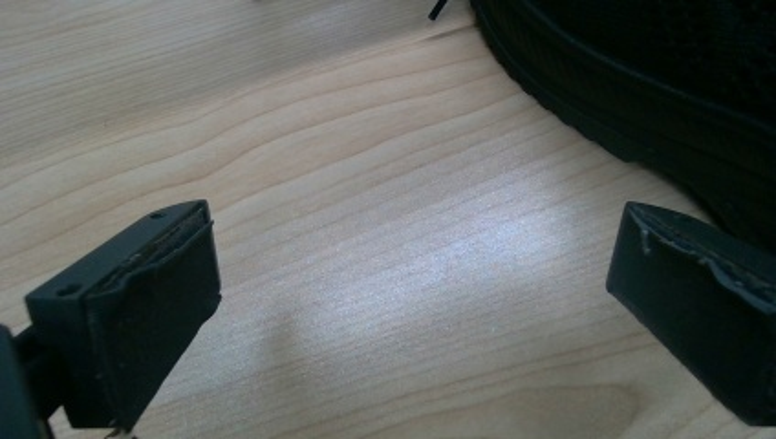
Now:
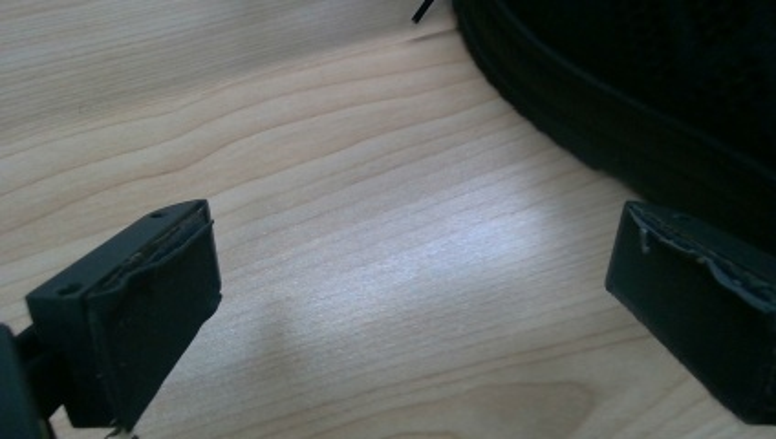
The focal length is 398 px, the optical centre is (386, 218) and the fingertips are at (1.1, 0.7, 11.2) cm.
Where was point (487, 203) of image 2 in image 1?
[515, 200]
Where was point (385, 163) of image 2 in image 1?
[408, 163]
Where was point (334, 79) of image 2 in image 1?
[352, 81]
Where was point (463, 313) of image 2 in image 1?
[495, 314]
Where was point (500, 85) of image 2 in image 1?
[522, 78]
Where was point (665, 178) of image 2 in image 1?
[708, 166]
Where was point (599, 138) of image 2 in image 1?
[632, 127]
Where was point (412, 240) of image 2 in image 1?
[439, 240]
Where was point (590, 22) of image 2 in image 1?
[621, 4]
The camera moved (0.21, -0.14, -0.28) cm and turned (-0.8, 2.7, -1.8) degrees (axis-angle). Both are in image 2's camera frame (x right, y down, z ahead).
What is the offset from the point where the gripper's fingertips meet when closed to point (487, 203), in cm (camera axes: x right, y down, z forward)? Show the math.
Same point in image 1: (515, 200)
Lens distortion: small
Corrected for the turn = (515, 200) rotated by (0.8, -2.7, 1.8) degrees = (495, 198)
Parallax in x = 495 - 487 = 8 px, too small to triangulate
Estimated depth ≈ 13.4 cm
Right of the camera = (x - centre x) · depth / focal length = (487 - 386) · 13.4 / 398 = 3.4 cm
Down from the camera = (y - centre y) · depth / focal length = (203 - 218) · 13.4 / 398 = -0.5 cm
From the fingertips = (right, down, depth) - fingertips = (3.4, -0.5, 13.4) - (1.1, 0.7, 11.2) = (2.3, -1.2, 2.2) cm
Would the fingertips close on that exact spot? no
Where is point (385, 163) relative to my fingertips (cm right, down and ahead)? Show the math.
Same point in image 1: (408, 163)
Lens distortion: small
Corrected for the turn = (408, 163) rotated by (0.8, -2.7, 1.8) degrees = (391, 158)
Parallax in x = 391 - 385 = 6 px, too small to triangulate
Estimated depth ≈ 14.0 cm
Right of the camera = (x - centre x) · depth / focal length = (385 - 386) · 14.0 / 398 = 0.0 cm
Down from the camera = (y - centre y) · depth / focal length = (163 - 218) · 14.0 / 398 = -1.9 cm
From the fingertips = (right, down, depth) - fingertips = (0.0, -1.9, 14.0) - (1.1, 0.7, 11.2) = (-1.1, -2.6, 2.8) cm
Would the fingertips close on that exact spot? no
